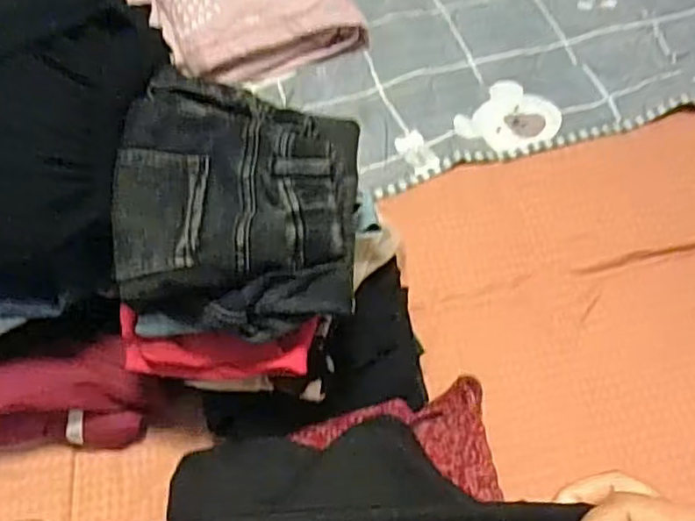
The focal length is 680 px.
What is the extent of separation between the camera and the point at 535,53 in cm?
116.8

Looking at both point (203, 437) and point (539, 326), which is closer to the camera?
point (203, 437)

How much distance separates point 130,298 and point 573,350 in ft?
1.86

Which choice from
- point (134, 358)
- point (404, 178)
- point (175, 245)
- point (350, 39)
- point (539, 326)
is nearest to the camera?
point (175, 245)

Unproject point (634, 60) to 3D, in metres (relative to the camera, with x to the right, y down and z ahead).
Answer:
(0.487, -0.341, 1.159)

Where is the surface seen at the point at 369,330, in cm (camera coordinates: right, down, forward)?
(2.6, 8.0, 78.2)

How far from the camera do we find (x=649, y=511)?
0.33 meters

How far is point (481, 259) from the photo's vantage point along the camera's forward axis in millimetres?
941

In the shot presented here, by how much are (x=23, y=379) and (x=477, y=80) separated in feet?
2.67

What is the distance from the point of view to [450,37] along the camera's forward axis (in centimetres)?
118.9

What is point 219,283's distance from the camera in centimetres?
59.3

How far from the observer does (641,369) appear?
2.853ft

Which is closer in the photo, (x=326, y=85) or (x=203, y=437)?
(x=203, y=437)

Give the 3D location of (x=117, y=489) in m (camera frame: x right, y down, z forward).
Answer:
(-0.263, 0.262, 0.777)

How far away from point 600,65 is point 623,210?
300mm

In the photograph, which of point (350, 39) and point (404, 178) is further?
point (350, 39)

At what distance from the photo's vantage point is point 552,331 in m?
0.90

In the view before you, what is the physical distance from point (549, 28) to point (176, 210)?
33.49 inches

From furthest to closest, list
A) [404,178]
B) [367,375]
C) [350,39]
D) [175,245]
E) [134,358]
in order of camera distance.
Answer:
[350,39], [404,178], [367,375], [134,358], [175,245]

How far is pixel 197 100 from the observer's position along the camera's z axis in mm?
689

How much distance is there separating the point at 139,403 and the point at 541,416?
1.575 feet

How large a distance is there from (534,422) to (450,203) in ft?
1.08

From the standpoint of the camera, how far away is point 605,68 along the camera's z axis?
3.742ft
